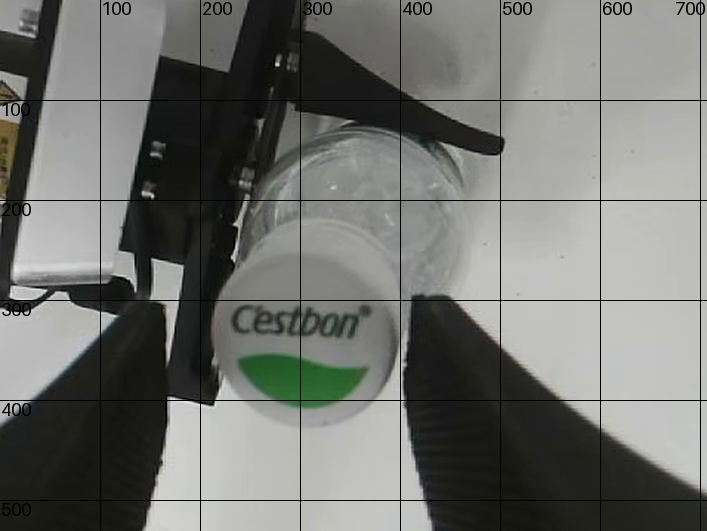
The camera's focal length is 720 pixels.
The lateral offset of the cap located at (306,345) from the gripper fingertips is 0.1 inches to the right.
